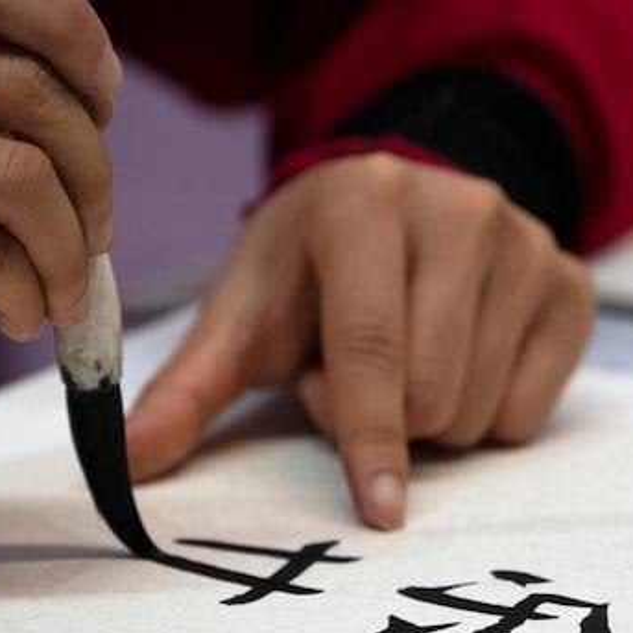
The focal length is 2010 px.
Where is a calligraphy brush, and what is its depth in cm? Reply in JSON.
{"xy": [100, 405], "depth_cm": 45.9}
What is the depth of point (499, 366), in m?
0.538
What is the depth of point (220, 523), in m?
0.495
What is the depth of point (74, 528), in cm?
48.6
